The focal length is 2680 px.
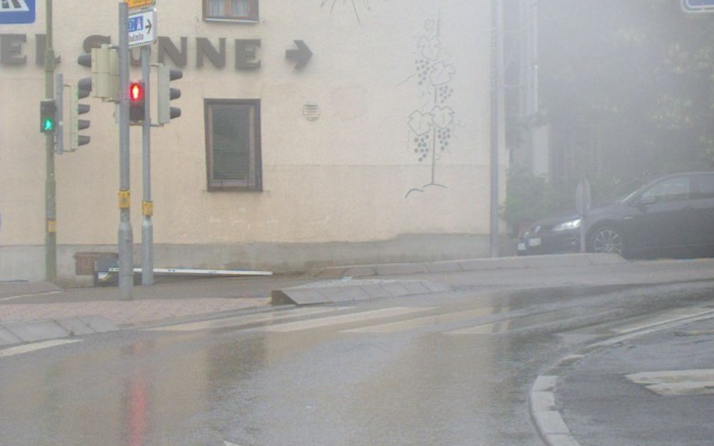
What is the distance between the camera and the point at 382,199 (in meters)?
48.8

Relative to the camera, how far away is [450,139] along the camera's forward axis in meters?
49.2

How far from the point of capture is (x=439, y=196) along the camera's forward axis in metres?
49.2

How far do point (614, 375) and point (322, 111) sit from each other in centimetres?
3172

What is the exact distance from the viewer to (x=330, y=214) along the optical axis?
48.5 metres

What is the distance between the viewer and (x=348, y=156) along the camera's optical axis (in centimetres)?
4861

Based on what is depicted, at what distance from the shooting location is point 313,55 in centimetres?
4841

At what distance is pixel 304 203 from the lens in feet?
158

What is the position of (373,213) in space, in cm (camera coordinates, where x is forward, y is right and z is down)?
(4872, 29, -17)

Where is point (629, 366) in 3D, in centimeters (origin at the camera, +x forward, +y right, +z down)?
(1798, 181, 95)

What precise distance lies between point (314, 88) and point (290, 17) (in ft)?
4.41

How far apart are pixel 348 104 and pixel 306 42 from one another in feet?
4.46

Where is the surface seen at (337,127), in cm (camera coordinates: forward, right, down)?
(4859, -35, -171)

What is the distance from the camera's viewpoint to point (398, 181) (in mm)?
48896

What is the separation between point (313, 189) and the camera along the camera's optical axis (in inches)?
1902
